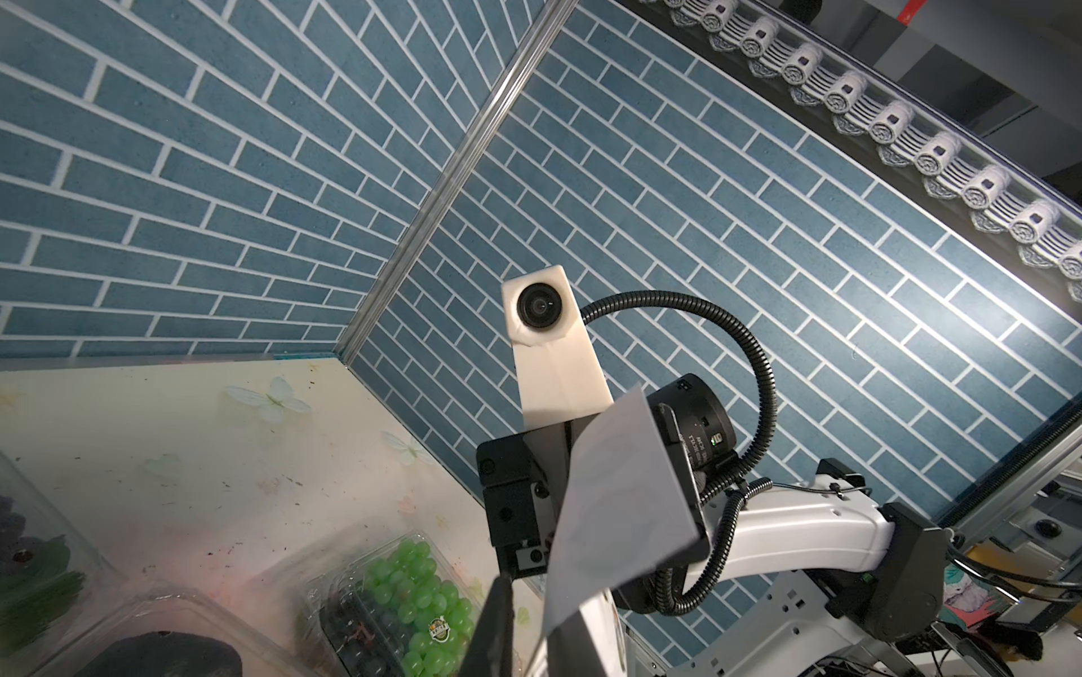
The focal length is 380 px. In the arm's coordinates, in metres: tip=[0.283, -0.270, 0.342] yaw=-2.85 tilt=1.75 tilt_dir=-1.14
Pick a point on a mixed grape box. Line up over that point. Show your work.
Mixed grape box: pixel (403, 592)
Going straight down, the gripper lands: below the image
Gap right in the image ≈ -0.025 m
Gap up in the image ≈ -0.008 m, after correcting for the viewing angle (in raw pixels, the point is above the landing spot)
Image right, in the arm's axes = (cos(yaw), sin(yaw)) = (cos(-2.85), sin(-2.85)) = (-0.958, -0.287)
Image up, in the arm's axes = (-sin(yaw), cos(yaw)) = (0.287, -0.958)
Move = gap right × image right + gap up × image up = -0.025 × (-0.958, -0.287) + (-0.008) × (0.287, -0.958) = (0.022, 0.015) m
Goal = tip + move = (0.283, -0.270) + (0.022, 0.015) = (0.305, -0.255) m
Distance to move = √(0.022² + 0.015²) = 0.027 m
Already lined up (within 0.02 m)? 0.027 ≥ 0.02, so no
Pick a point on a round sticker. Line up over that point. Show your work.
Round sticker: pixel (435, 629)
Going straight down, the gripper lands: below the image
Gap right in the image ≈ 0.075 m
Gap up in the image ≈ 0.209 m
Image right, in the arm's axes = (cos(yaw), sin(yaw)) = (cos(-2.85), sin(-2.85)) = (-0.958, -0.287)
Image up, in the arm's axes = (-sin(yaw), cos(yaw)) = (0.287, -0.958)
Move = gap right × image right + gap up × image up = 0.075 × (-0.958, -0.287) + 0.209 × (0.287, -0.958) = (-0.012, -0.222) m
Goal = tip + move = (0.283, -0.270) + (-0.012, -0.222) = (0.271, -0.492) m
Distance to move = √((-0.012)² + (-0.222)²) = 0.222 m
Already lined up (within 0.02 m)? 0.222 ≥ 0.02, so no
